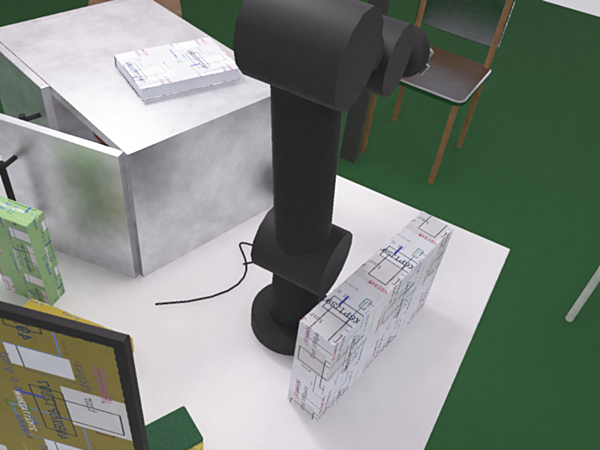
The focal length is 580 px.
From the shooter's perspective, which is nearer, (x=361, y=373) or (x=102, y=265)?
(x=361, y=373)

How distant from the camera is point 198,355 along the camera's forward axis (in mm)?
909

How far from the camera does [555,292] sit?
7.788 ft

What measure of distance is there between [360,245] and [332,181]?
1.416ft

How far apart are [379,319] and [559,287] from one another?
6.057 ft

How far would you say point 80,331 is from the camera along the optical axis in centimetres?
39.5

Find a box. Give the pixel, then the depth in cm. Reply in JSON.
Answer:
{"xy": [364, 315], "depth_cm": 75.4}

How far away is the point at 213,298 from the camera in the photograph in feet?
3.26

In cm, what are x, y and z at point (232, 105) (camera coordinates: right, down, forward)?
(-10.9, -19.5, 94.9)

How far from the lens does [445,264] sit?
1108 millimetres

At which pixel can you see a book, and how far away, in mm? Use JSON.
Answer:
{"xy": [175, 67], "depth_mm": 976}

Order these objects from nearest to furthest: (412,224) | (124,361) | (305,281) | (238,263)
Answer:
(124,361), (305,281), (412,224), (238,263)

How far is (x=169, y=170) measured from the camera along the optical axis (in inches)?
35.77

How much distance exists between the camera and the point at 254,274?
104.2 cm

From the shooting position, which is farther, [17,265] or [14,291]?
[14,291]

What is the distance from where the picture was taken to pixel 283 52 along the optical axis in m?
0.54

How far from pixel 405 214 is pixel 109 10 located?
0.72 metres

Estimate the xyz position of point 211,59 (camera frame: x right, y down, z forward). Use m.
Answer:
(-0.154, -0.286, 1.008)

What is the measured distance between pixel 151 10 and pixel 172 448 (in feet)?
2.76

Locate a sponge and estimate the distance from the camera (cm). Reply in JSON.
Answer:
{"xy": [174, 432], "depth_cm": 78.1}
